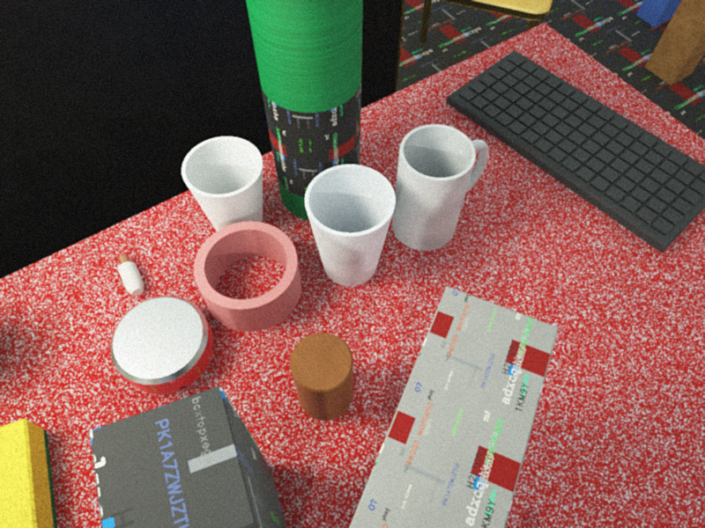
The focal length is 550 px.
| dist the can seen at <162, 345> to the plug seen at <130, 275> | 9.7 centimeters. |
| sensor-to-cup seen at <226, 175> distance | 56.9 centimeters. |
| estimated depth of the plug seen at <130, 275> | 53.2 centimeters. |
| point <659, 231> to the cup seen at <226, 175> dist | 45.1 centimeters. |
| 3D distance between point <203, 389> and point <549, 0> | 144.7 centimeters. |
| the can seen at <162, 345> depth | 47.5 centimeters. |
| distant one of point <365, 221>, point <475, 81> | Point <475, 81>. |
